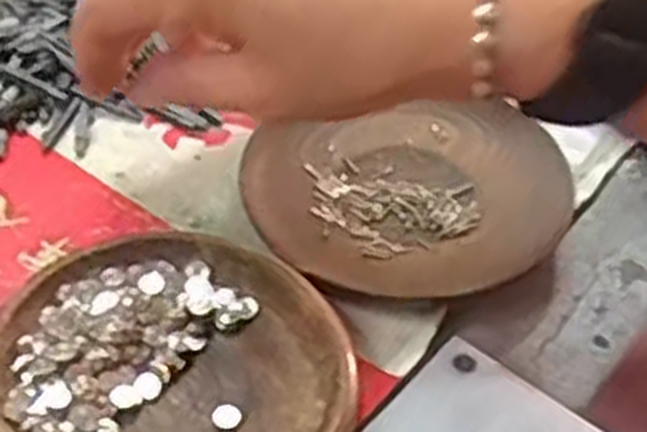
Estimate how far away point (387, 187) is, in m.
0.374
